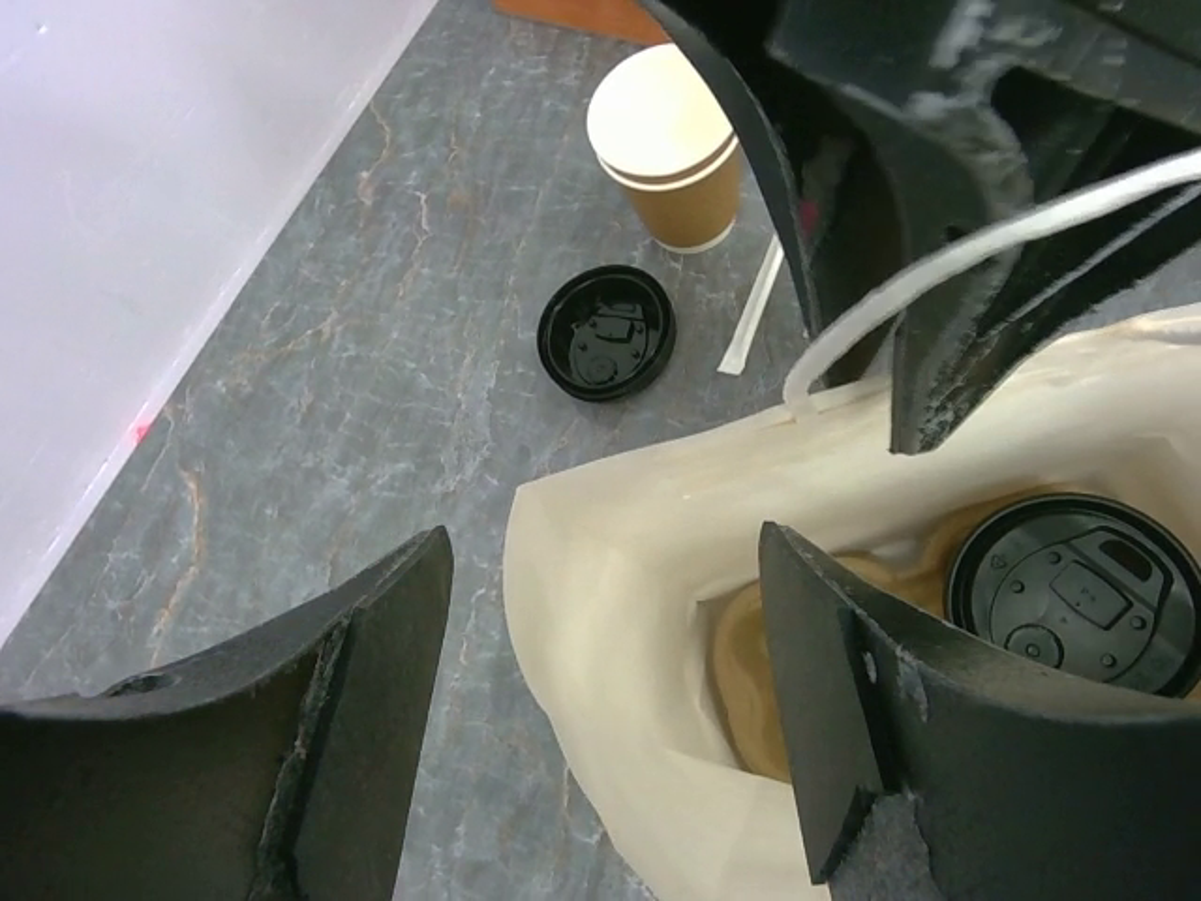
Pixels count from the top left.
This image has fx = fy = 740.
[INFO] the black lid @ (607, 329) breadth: 9.0 centimetres
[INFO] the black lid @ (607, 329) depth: 48.2 centimetres
